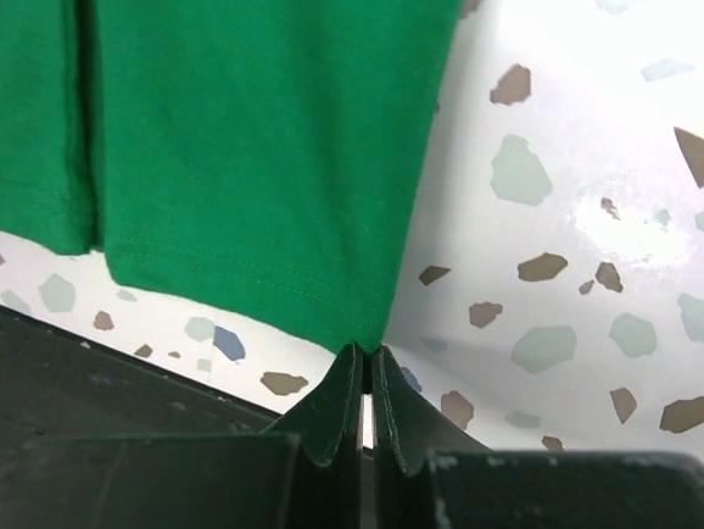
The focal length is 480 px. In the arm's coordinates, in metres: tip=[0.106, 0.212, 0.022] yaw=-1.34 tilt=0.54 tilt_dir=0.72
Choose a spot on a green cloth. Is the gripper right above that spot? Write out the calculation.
Green cloth: pixel (263, 124)
Where the gripper would land: (382, 332)
Gap right in the image ≈ -0.033 m
Gap up in the image ≈ 0.068 m
Image right, in the arm's axes = (cos(yaw), sin(yaw)) = (cos(-1.34), sin(-1.34)) = (0.229, -0.973)
Image up, in the arm's axes = (-sin(yaw), cos(yaw)) = (0.973, 0.229)
Move = gap right · image right + gap up · image up = -0.033 · (0.229, -0.973) + 0.068 · (0.973, 0.229) = (0.059, 0.048) m
Target = tip + move = (0.106, 0.212) + (0.059, 0.048) = (0.165, 0.260) m
Distance to move = √(0.059² + 0.048²) = 0.076 m
Lined up (within 0.02 m)? 0.076 ≥ 0.02, so no
